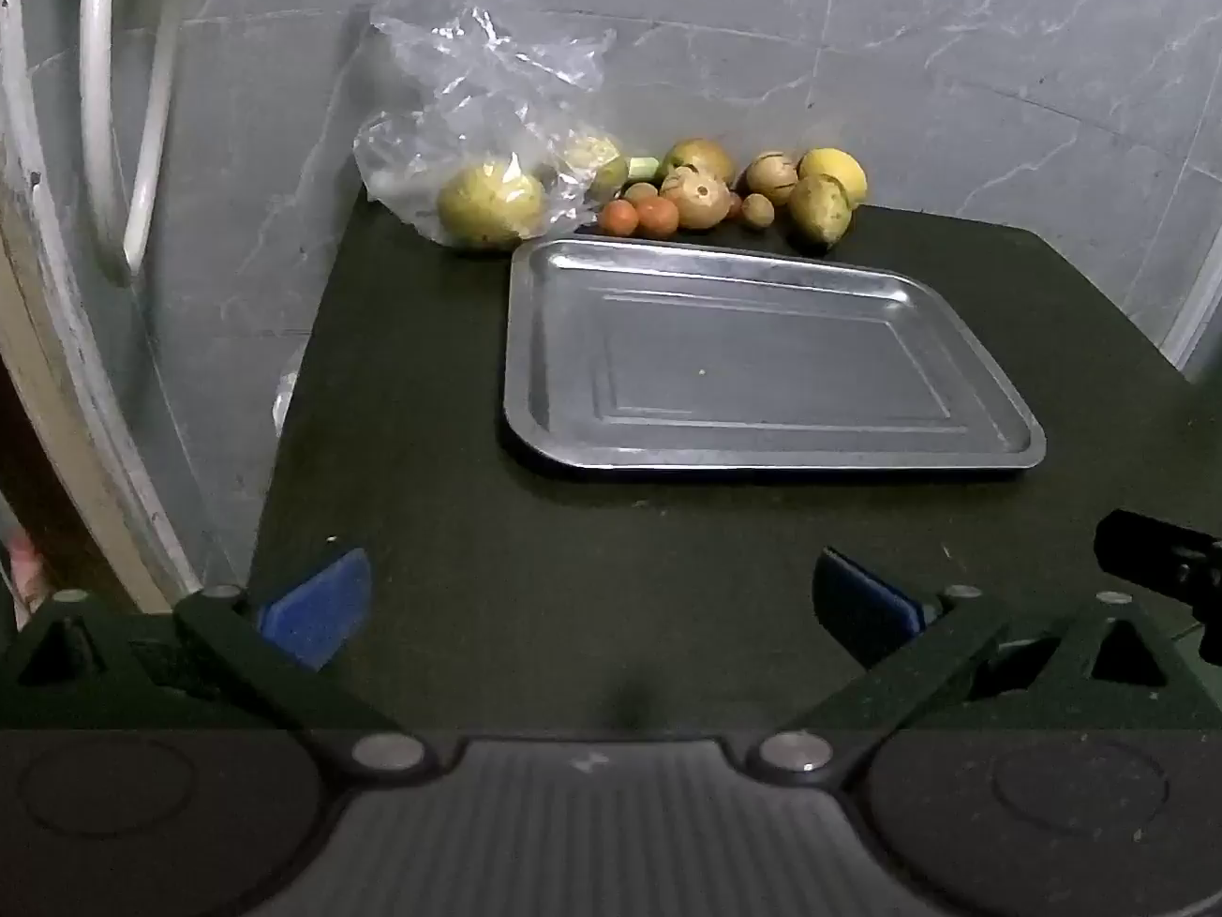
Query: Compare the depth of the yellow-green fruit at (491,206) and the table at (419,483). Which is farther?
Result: yellow-green fruit
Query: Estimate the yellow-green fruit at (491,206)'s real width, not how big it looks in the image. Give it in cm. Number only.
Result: 7
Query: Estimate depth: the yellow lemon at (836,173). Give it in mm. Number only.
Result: 561
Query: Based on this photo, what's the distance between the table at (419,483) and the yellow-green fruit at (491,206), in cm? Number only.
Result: 20
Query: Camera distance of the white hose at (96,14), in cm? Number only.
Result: 27
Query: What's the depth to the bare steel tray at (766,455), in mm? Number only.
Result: 334
